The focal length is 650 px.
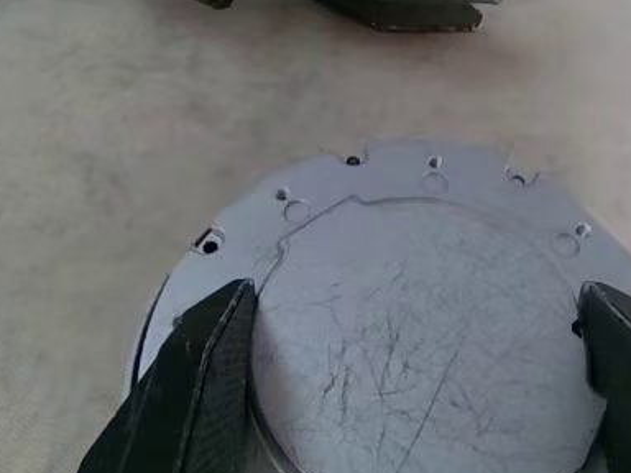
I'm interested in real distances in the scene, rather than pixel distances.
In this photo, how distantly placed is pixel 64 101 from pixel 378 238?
0.097 metres

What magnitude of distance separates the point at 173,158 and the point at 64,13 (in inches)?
2.30

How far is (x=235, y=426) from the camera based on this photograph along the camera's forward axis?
0.092m

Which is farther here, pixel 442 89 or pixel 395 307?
pixel 442 89

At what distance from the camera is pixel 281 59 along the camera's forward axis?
16.8cm

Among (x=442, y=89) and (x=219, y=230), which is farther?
(x=442, y=89)

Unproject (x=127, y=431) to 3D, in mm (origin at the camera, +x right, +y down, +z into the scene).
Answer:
(-21, 22, 74)

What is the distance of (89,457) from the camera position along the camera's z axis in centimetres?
7.2

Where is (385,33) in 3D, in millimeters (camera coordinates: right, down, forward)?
(19, -54, 171)

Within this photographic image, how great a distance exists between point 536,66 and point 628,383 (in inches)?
4.08

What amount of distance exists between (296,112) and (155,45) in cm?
4.4

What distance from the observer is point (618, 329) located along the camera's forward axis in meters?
0.090

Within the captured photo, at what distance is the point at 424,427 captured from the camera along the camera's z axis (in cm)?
9.5

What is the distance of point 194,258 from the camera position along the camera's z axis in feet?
0.372

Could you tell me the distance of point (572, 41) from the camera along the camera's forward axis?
0.556 feet

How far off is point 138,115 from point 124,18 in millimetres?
33

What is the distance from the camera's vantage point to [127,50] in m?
0.171

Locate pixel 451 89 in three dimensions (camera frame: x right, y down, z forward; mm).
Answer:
(35, -38, 162)

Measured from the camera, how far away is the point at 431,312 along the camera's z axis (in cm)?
10.4

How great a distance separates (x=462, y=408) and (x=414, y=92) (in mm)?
91
